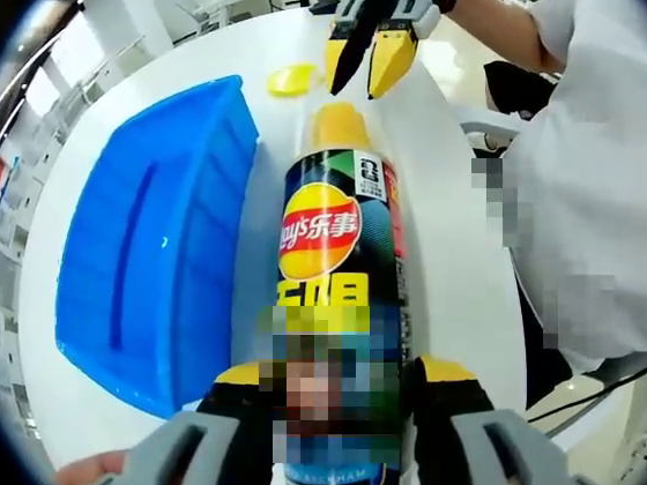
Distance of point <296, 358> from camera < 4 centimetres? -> no
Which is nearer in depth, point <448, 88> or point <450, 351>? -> point <450, 351>
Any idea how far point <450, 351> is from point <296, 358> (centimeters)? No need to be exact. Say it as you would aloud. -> eleven centimetres
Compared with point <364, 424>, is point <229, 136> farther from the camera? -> yes
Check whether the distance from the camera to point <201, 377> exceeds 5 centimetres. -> yes
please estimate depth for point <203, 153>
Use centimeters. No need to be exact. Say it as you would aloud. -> twelve centimetres
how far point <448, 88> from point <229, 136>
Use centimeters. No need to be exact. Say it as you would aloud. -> one hundred forty-five centimetres
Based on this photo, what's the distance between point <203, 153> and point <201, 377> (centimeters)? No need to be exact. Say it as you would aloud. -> twelve centimetres
